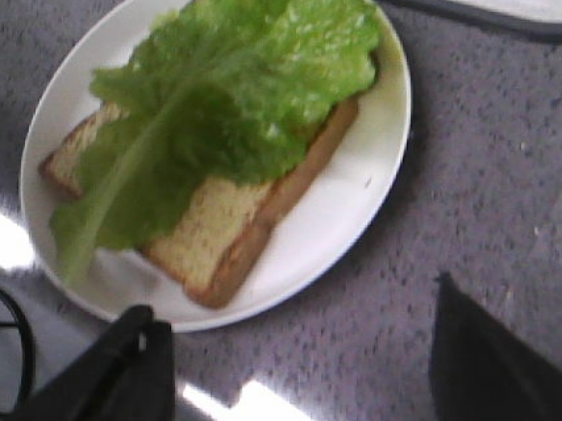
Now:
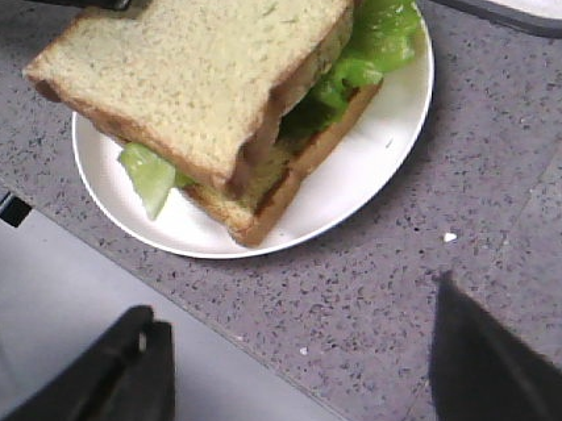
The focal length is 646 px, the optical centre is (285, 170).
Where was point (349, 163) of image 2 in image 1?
[325, 207]
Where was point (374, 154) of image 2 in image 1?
[351, 196]
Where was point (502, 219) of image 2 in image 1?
[503, 266]
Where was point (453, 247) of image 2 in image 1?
hidden
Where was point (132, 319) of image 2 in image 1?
on the gripper
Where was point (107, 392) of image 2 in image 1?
on the gripper
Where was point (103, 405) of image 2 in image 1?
on the gripper
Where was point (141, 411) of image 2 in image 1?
on the gripper
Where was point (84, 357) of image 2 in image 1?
on the gripper
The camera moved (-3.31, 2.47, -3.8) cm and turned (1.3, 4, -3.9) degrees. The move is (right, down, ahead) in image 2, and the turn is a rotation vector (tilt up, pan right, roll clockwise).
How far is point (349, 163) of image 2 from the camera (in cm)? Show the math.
Match in image 1: (325, 207)
Lens distortion: small
With the camera's turn undone = (325, 207) rotated by (-1.3, -4, 3.9) degrees = (277, 223)
Shift in x = 277 − 349 = -72 px
Pixels from centre = 277 − 285 = -8 px
Depth = (focal length × move right − pixels from centre × move ahead) / shift = (646 × (-3.31) − (-8) × (-3.8)) / (-72) = (-2138.26 − 30.4) / (-72) = -2168.66 / (-72) = 30.1 cm
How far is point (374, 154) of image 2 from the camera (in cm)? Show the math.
Match in image 1: (351, 196)
Lens distortion: small
With the camera's turn undone = (351, 196) rotated by (-1.3, -4, 3.9) degrees = (303, 213)
Shift in x = 303 − 374 = -71 px
Pixels from centre = 303 − 285 = 18 px
Depth = (focal length × move right − pixels from centre × move ahead) / shift = (646 × (-3.31) − 18 × (-3.8)) / (-71) = (-2138.26 − (-68.4)) / (-71) = -2069.86 / (-71) = 29.2 cm
